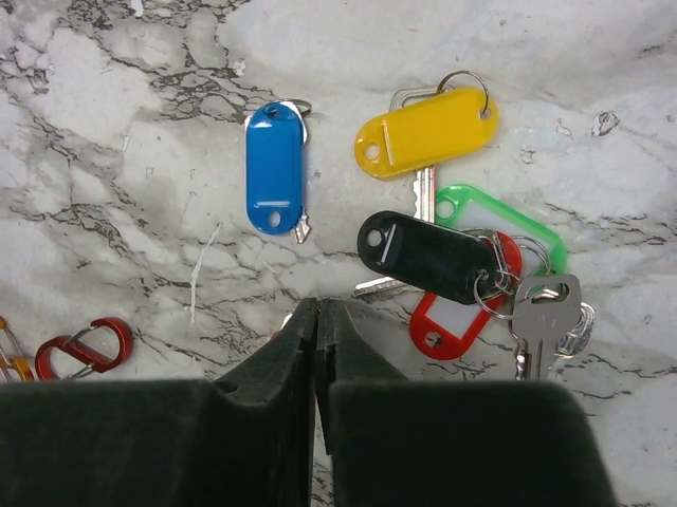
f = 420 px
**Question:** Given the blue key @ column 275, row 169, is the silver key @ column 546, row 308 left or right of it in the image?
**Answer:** right

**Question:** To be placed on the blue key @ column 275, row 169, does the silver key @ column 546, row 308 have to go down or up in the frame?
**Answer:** up

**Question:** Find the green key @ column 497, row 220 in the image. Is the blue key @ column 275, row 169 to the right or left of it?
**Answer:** left

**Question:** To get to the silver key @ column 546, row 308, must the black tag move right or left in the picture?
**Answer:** right

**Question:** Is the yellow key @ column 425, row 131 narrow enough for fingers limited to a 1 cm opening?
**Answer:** no

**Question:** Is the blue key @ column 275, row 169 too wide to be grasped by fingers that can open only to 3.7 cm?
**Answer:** no

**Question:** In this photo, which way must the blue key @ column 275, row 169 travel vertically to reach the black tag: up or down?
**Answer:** down

